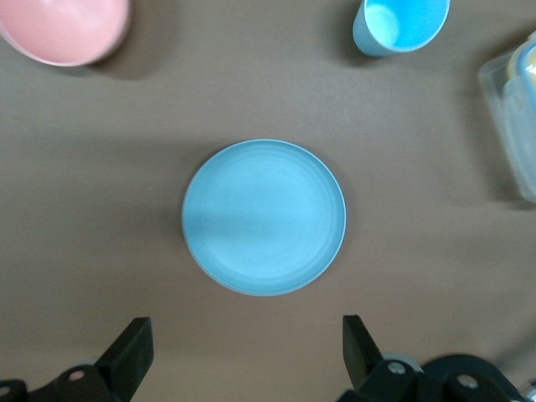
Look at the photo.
Find the left/right offset of the pink plate at column 59, row 33 relative to the tips of the gripper. Answer in cm. Just the number. Count right as positive. -> -21.5
Are my finger tips less than 40 centimetres off from the blue plate at column 265, row 211? (Y/N) -> Y.
What's the depth of the pink plate at column 59, row 33 in this frame? Answer in cm. Just the number. -> 34.7
